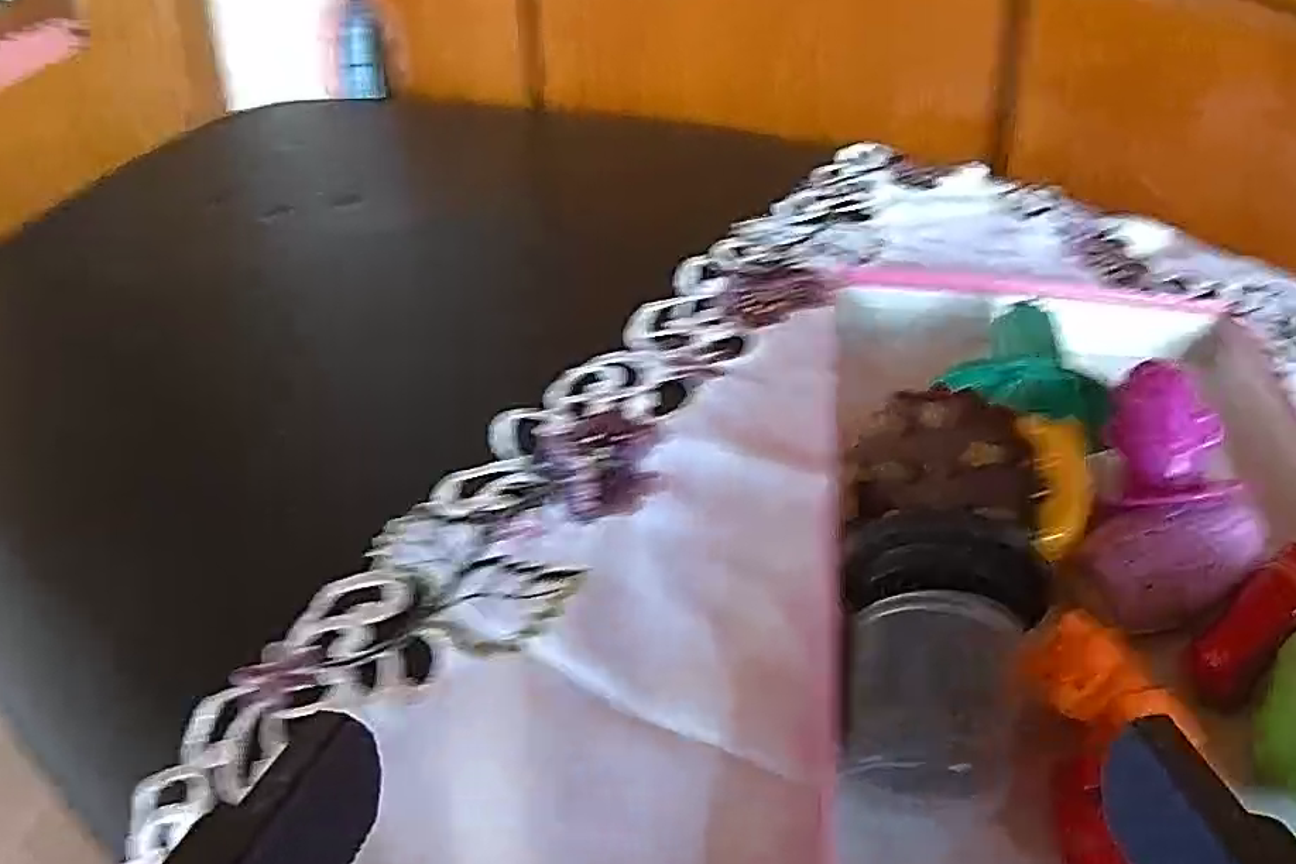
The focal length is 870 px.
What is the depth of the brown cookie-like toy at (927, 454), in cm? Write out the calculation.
True size ~ 5.4 cm
Opposite edges: (849, 452), (1032, 458)
Size in pixels = sqrt((1032 - 849)**2 + (458 - 452)**2) = 183 px
Distance = focal length * true size / size in pixels = 870 * 5.4 / 183 = 25.7 cm
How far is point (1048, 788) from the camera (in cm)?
20.8
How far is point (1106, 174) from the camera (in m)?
0.527
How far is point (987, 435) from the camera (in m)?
0.238
